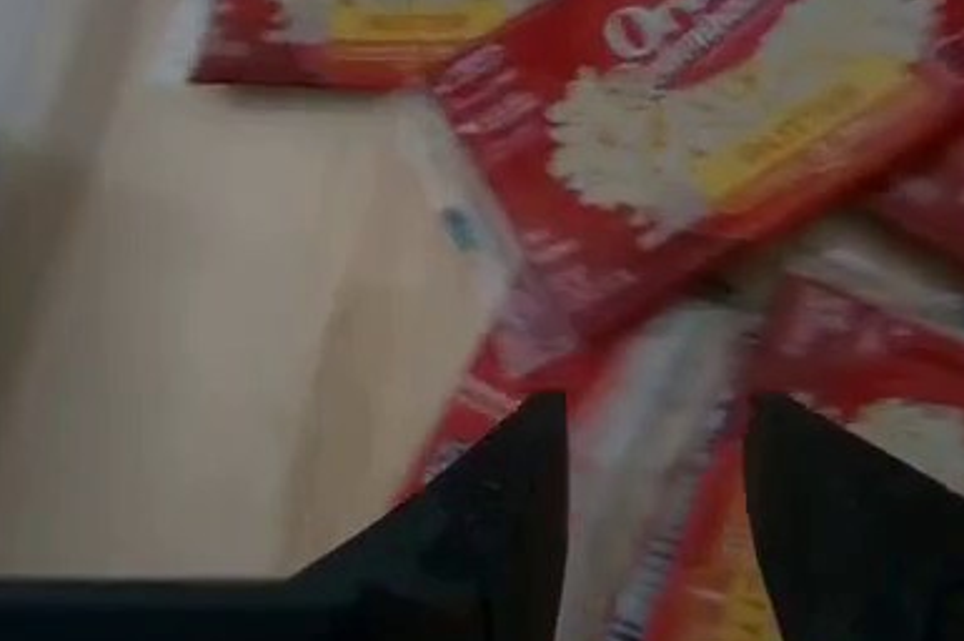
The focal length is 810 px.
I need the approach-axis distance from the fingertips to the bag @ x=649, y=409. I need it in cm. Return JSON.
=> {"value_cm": 10.1}
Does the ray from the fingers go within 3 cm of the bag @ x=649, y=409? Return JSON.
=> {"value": false}
